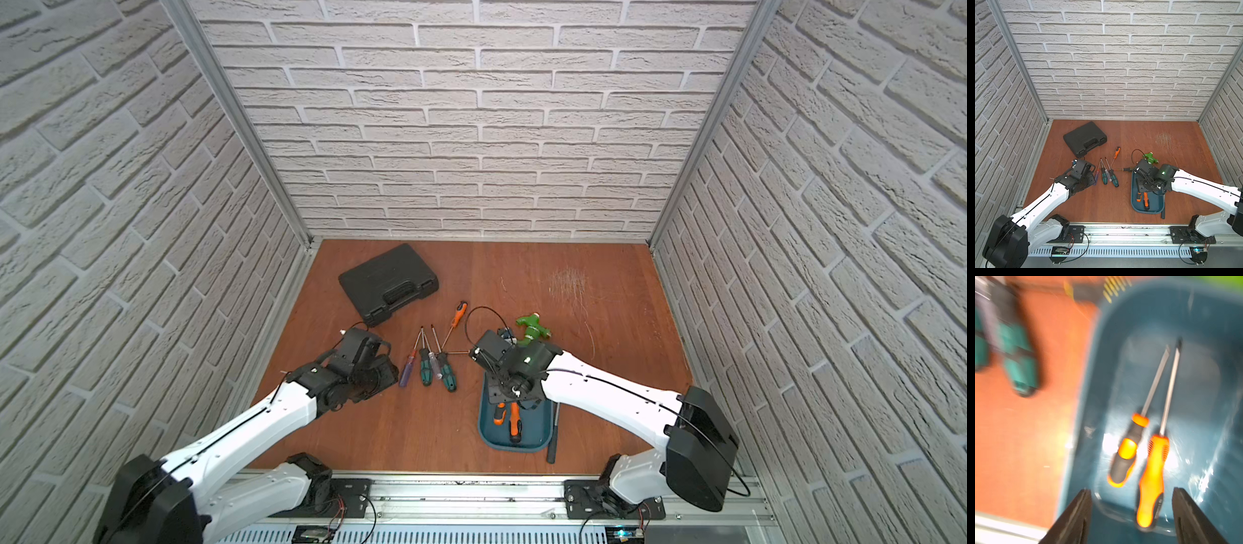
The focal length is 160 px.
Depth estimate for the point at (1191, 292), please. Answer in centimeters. 10.0 cm
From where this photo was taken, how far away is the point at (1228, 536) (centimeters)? 13.3 cm
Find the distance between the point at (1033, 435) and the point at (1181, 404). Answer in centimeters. 18.5 cm
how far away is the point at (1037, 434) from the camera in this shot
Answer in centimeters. 21.9 cm
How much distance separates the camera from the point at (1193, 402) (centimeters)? 16.5 cm
